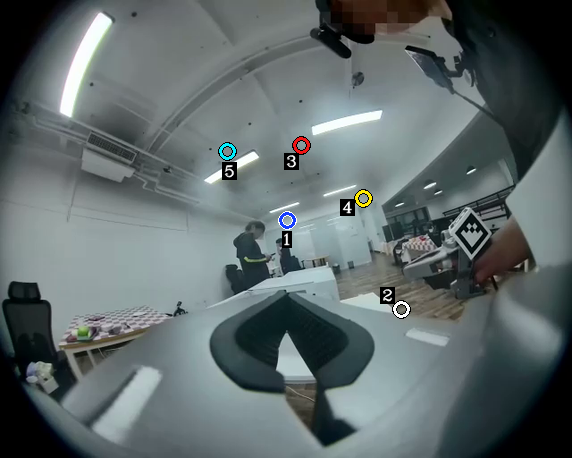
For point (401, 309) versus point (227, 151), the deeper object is point (227, 151).
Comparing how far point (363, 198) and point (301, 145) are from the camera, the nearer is point (301, 145).
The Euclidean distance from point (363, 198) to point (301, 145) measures 3.82 meters.
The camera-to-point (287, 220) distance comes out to 6.58 meters.
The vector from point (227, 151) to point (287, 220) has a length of 4.24 meters.
